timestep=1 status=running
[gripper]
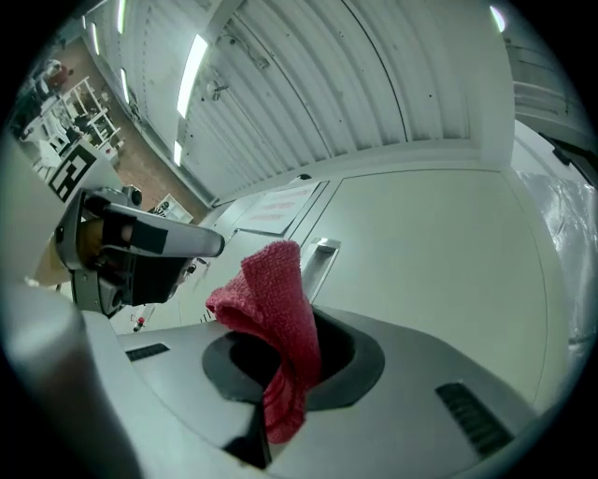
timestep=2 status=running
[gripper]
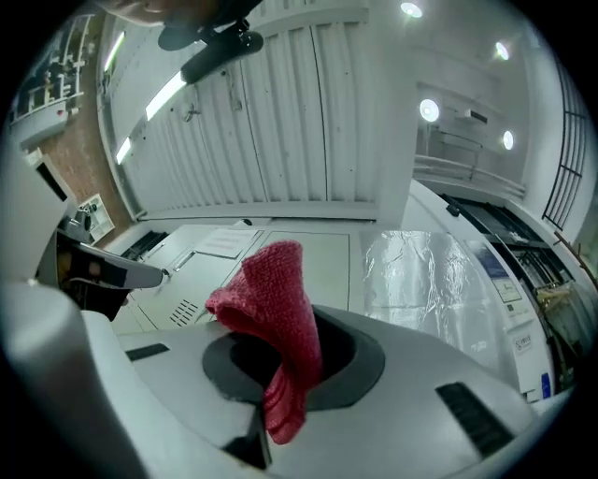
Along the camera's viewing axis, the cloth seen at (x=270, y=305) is 0.057 m out.
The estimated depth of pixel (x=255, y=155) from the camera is 1.371 m.
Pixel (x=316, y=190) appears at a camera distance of 1.445 m.
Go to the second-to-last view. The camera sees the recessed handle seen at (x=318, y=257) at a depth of 0.163 m.
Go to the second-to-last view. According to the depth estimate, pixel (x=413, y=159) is 0.751 m from the camera.
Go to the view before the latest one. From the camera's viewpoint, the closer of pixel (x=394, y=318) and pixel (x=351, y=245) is pixel (x=394, y=318).
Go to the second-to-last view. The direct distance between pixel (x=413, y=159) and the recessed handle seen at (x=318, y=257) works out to 1.130 m.
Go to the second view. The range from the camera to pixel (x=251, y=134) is 1.233 m.
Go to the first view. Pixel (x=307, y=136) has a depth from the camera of 1.242 m.
